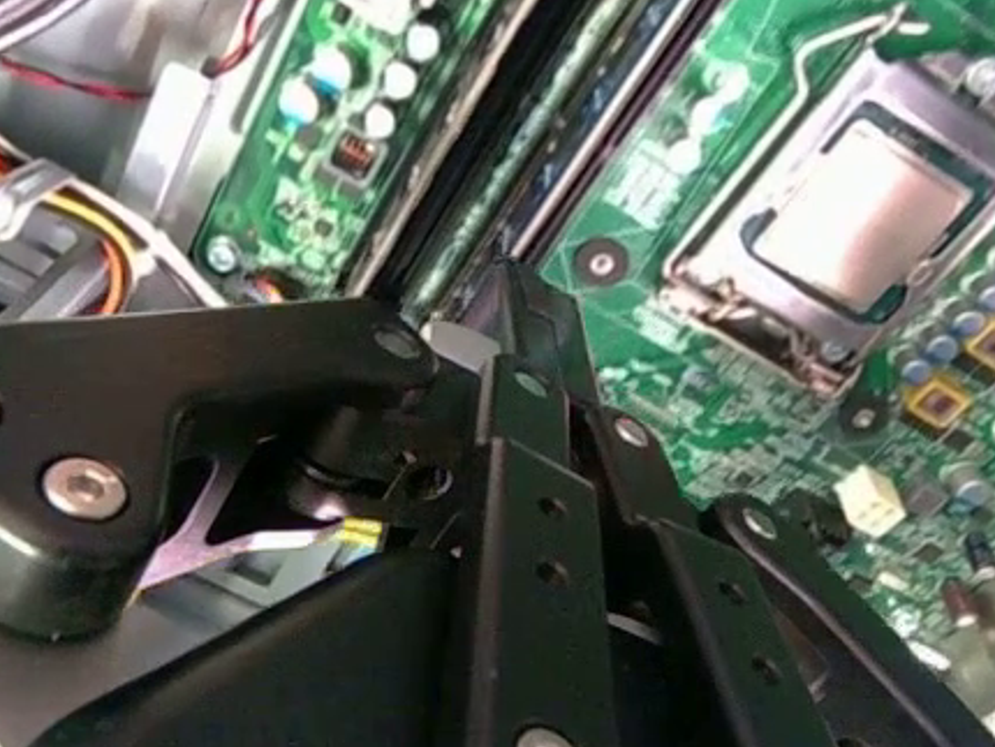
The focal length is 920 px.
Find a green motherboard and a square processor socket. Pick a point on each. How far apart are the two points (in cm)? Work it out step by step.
Green motherboard: at (387, 61), depth ≈ 17.8 cm
Square processor socket: at (838, 230), depth ≈ 18.7 cm
Gap in the image plane ≈ 9.7 cm
Depth gap = 18.7 - 17.8 = 0.9 cm
Distance = sqrt(gap in the image plane^2 + depth gap^2) = sqrt(9.7^2 + 0.9^2) = 9.7 cm
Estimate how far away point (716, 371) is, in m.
0.21
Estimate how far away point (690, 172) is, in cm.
18.9
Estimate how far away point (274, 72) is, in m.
0.19
